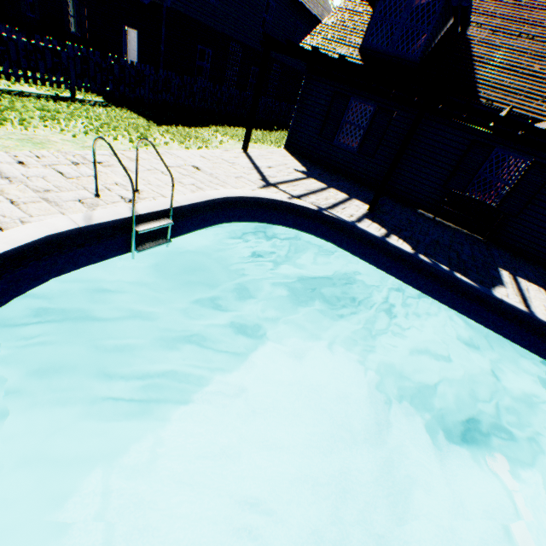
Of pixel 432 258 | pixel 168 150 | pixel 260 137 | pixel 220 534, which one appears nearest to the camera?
pixel 220 534

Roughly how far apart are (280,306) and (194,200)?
3603 millimetres

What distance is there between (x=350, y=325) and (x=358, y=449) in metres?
3.26

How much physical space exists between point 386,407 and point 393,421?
0.28m

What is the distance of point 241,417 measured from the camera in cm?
472

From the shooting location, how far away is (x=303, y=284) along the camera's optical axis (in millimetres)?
7914

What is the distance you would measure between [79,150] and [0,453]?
5295 millimetres

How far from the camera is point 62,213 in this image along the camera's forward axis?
144 inches

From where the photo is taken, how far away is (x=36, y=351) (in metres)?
3.82

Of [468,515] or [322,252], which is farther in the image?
[322,252]

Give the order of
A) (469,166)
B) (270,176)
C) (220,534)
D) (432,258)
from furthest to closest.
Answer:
1. (469,166)
2. (270,176)
3. (432,258)
4. (220,534)

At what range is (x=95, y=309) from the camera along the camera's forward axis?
447 centimetres

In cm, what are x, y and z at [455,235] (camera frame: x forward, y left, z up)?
(877, -585, 122)

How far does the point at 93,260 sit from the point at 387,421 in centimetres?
605

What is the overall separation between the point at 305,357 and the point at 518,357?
447cm

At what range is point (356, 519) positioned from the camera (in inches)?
159

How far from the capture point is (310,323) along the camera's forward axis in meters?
7.16

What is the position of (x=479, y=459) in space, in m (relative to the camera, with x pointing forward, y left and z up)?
(5.41, -4.10, -3.70)

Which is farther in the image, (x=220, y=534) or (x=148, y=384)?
(x=148, y=384)

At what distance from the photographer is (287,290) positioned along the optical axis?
316 inches

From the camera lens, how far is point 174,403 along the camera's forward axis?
4582 mm

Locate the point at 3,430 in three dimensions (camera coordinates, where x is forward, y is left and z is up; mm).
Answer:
(3646, 3595, -2102)

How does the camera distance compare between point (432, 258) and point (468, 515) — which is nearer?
point (468, 515)
